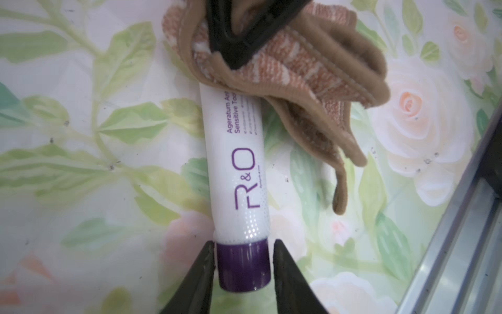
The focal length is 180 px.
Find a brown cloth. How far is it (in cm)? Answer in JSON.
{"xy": [318, 68], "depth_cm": 7.7}
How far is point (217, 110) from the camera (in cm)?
9.8
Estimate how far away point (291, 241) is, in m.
0.11
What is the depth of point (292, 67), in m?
0.08
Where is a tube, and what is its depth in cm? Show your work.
Position in the image: (230, 110)
Edge pixels: (209, 189), (265, 183)
Span in pixels = √((265 − 209)² + (189 − 183)²) = 56 px
True span ≈ 3.1 cm
Distance = focal length × true span ÷ span in pixels = 180 × 3.1 ÷ 56 = 10.0 cm
